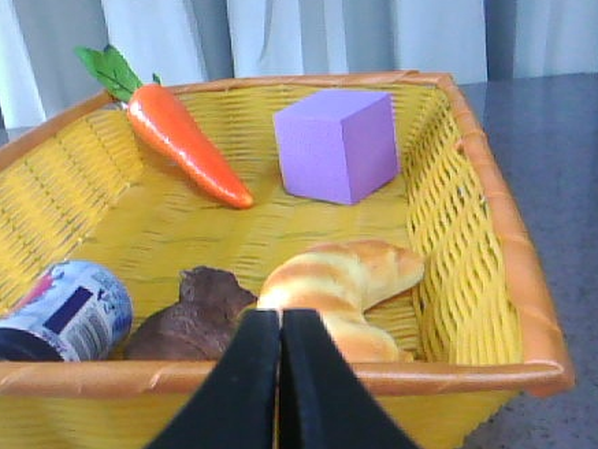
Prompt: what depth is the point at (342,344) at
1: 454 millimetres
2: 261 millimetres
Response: 2

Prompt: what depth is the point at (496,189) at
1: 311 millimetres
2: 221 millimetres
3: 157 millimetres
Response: 1

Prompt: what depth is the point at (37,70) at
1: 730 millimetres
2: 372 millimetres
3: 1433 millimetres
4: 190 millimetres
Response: 1

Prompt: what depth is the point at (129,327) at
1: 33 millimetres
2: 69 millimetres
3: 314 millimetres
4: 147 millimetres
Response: 3

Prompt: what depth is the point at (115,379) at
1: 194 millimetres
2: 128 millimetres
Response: 1

